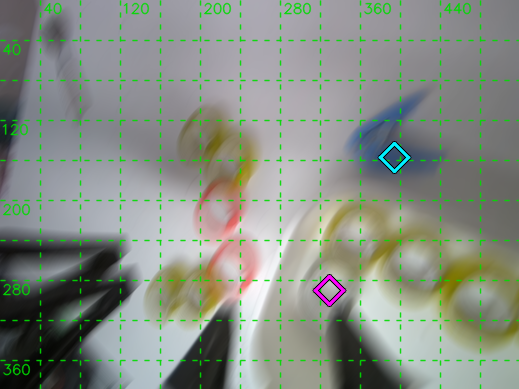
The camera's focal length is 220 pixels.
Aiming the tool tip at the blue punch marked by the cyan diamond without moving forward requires 9cm to the right and 3cm up.
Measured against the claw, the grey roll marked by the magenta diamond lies right.
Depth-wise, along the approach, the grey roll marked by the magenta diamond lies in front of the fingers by 9cm.
